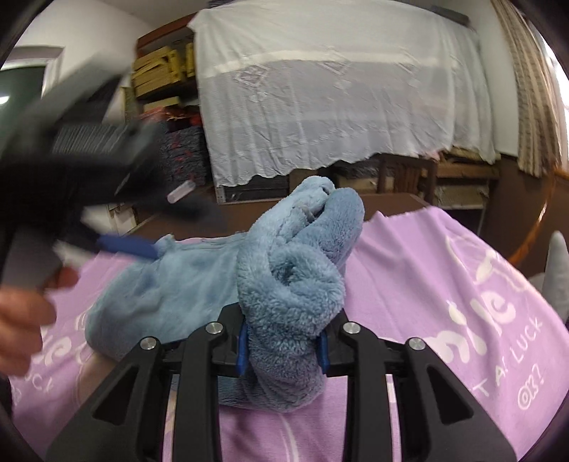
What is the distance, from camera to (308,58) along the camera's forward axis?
2.800ft

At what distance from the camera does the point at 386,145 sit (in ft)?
3.355

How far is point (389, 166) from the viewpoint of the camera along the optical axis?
3.113ft

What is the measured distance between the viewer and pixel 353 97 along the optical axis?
3.061 feet

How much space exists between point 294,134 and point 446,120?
0.917 meters

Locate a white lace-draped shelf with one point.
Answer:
(330, 99)

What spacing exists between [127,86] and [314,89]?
52.36 inches

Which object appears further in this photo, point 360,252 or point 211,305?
point 360,252

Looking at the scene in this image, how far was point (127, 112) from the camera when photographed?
107.4 centimetres

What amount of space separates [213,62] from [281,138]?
1.974ft

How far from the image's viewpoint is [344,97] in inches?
36.94

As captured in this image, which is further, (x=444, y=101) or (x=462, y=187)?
(x=462, y=187)

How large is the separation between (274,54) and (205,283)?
1.155 meters

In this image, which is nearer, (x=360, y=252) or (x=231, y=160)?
(x=360, y=252)

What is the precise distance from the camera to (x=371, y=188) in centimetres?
116.0

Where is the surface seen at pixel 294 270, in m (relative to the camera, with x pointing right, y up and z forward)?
(0.005, -0.016, 0.090)

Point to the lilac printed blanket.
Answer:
[462,320]

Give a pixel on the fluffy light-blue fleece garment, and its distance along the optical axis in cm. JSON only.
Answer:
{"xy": [292, 284], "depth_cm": 8.6}

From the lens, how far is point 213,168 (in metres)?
1.130

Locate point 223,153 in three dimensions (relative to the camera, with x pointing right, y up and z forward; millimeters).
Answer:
(-309, 426, 1088)
